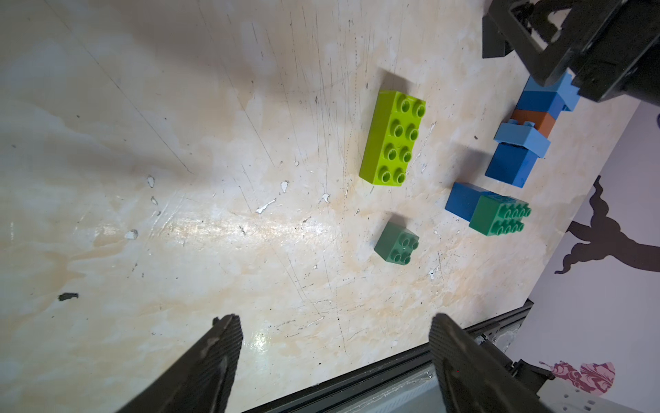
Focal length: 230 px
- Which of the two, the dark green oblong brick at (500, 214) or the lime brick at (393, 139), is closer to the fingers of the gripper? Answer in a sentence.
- Between the lime brick at (393, 139) and the dark green oblong brick at (500, 214), the end-of-arm tool is nearest to the lime brick.
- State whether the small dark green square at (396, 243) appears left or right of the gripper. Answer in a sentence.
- The side of the gripper that the small dark green square at (396, 243) is on is the right.
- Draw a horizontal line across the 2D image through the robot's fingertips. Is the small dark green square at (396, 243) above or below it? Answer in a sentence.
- The small dark green square at (396, 243) appears above the robot's fingertips in the 2D image.
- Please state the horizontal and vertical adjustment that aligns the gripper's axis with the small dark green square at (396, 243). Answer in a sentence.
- The gripper should go 6.0 cm to the right and 4.5 cm down.
